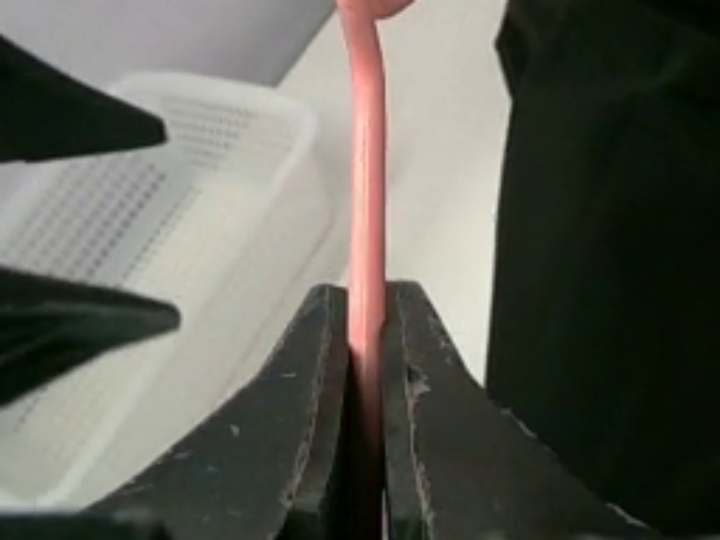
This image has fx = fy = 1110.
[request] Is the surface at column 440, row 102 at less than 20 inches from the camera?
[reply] no
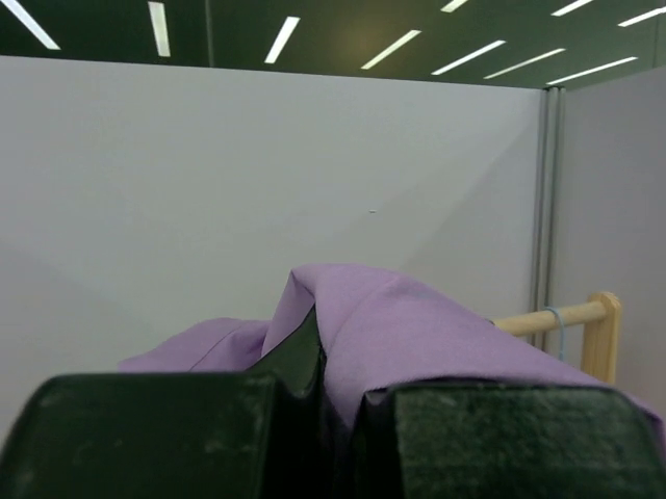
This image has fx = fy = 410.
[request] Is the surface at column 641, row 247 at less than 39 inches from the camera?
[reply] yes
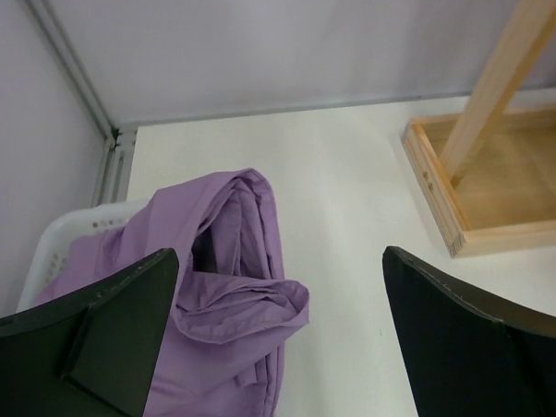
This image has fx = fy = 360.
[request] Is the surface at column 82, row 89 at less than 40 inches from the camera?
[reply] yes
